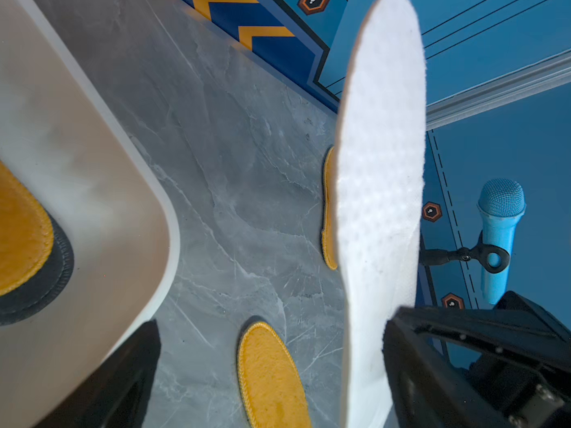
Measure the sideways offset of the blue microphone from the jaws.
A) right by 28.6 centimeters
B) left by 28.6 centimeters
A)
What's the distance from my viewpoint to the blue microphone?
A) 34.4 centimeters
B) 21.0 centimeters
A)
